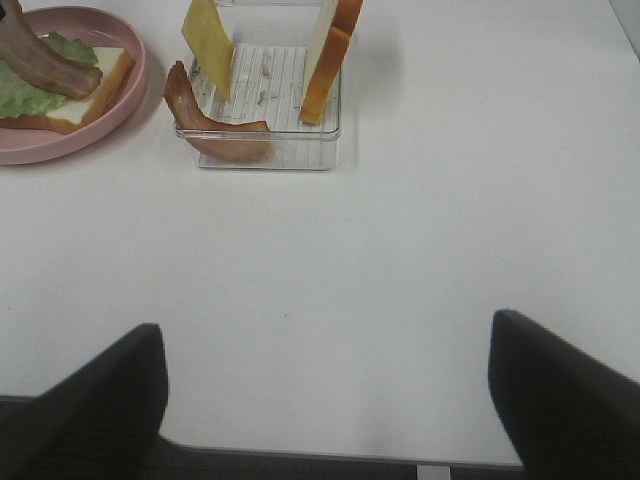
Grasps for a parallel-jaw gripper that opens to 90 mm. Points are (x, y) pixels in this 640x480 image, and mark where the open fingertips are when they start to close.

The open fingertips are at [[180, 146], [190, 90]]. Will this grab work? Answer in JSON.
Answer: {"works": false, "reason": "off_balance"}

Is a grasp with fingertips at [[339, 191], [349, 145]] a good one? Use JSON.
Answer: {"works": false, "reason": "finger_hits_object"}

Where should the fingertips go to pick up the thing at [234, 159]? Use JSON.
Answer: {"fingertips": [[169, 164], [243, 120]]}

